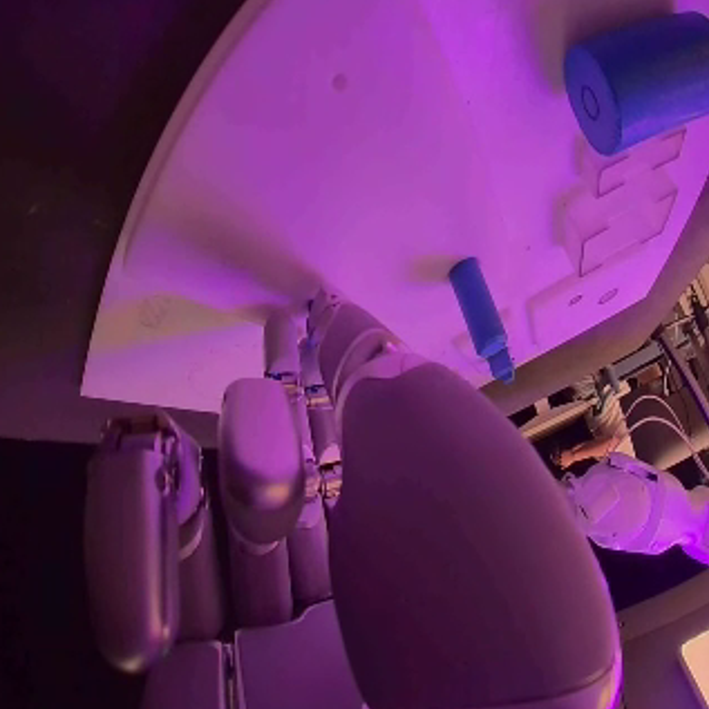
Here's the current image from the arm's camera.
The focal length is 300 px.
deeper of the spot at x=486, y=343 and the spot at x=233, y=343	The spot at x=233, y=343.
real distance the spot at x=233, y=343 to the spot at x=531, y=345	28 cm.
the spot at x=287, y=271 depth (from camera)	13 cm.
